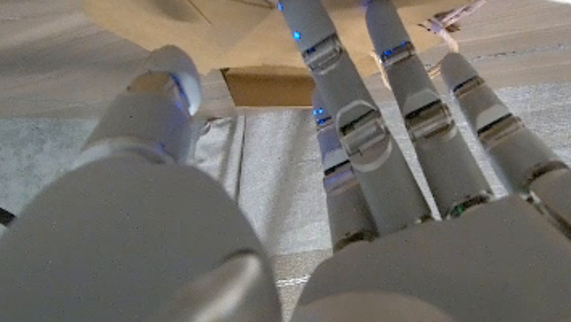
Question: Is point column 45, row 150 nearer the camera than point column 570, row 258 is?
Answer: no

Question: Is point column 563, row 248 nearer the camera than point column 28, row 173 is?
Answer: yes

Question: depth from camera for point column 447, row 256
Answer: The distance between the lens and point column 447, row 256 is 2.6 in.

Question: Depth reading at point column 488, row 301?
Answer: From the lens, point column 488, row 301 is about 2.2 in away.

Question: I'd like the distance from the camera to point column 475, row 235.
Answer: The scene depth at point column 475, row 235 is 2.6 in.

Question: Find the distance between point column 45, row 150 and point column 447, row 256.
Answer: The distance from point column 45, row 150 to point column 447, row 256 is 30.9 in.

